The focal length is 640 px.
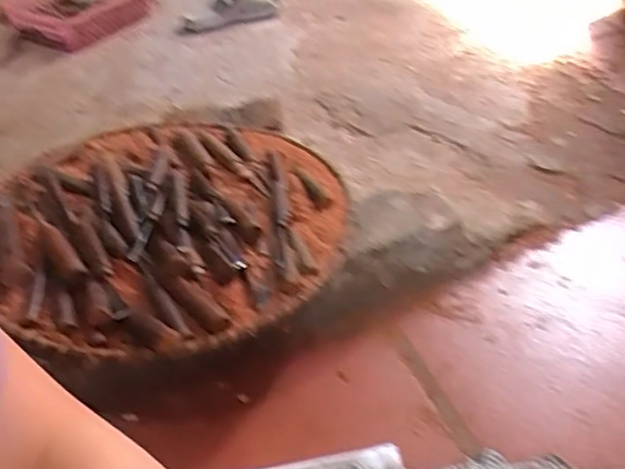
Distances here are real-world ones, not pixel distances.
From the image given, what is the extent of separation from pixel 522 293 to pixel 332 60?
0.704 m

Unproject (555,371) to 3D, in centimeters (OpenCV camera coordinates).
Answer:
(30.9, 17.4, 81.9)

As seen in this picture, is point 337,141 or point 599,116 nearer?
point 337,141

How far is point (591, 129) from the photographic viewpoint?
4.209ft

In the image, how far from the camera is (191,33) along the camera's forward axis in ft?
4.722

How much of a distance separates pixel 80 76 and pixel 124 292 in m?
0.754

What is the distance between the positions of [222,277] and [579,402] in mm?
459

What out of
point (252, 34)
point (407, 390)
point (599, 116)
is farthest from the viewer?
point (252, 34)

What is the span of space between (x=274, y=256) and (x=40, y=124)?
64.6 cm

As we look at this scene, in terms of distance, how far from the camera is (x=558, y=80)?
55.21 inches

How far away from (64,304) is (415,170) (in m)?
0.610

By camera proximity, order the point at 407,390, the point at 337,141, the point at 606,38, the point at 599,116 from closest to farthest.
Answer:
the point at 407,390
the point at 337,141
the point at 599,116
the point at 606,38

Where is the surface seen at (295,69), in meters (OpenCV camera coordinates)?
(-0.035, -0.338, 1.315)

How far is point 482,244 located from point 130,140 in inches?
22.54

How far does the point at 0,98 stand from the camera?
1.262 metres

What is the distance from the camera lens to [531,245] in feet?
3.304

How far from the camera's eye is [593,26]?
5.505 feet

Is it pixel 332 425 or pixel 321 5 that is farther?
pixel 321 5

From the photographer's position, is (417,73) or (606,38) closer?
(417,73)

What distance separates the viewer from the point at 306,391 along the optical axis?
812 mm

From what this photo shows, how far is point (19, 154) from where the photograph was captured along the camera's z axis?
1.085 meters

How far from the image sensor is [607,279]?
95.4 cm

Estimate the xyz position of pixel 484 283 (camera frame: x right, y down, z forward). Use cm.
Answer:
(25.1, 7.2, 93.9)
